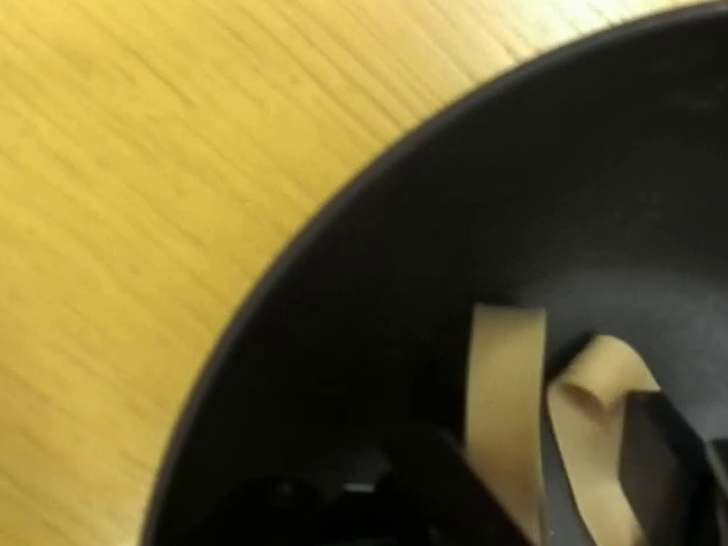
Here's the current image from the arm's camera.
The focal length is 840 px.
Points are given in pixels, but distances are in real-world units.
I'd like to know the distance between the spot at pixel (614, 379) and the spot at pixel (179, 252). 87 mm
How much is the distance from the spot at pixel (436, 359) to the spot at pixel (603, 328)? 35 mm
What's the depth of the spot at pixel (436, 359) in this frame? 155 mm
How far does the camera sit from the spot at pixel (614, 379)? 160 mm
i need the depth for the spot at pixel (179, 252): 162 mm
